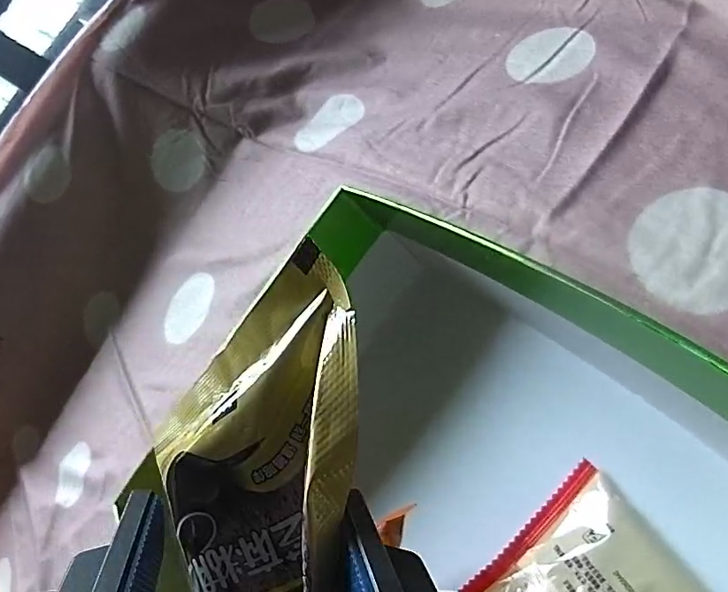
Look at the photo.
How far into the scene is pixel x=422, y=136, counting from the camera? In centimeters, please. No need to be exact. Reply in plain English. From where the picture was taken, pixel x=422, y=136 is about 36 cm away.
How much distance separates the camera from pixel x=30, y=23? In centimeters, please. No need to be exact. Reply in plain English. From where the picture was taken, pixel x=30, y=23 is about 98 cm away.
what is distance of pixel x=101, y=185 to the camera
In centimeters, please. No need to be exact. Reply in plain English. The distance from the camera to pixel x=101, y=185 is 55 cm.
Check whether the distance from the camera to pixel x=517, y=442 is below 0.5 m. yes
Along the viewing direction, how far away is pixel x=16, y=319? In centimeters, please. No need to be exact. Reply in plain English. In this image, the depth of pixel x=16, y=319 is roughly 54 cm.
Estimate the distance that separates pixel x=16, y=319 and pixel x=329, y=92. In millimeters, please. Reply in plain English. The distance of pixel x=16, y=319 from pixel x=329, y=92 is about 434 mm.
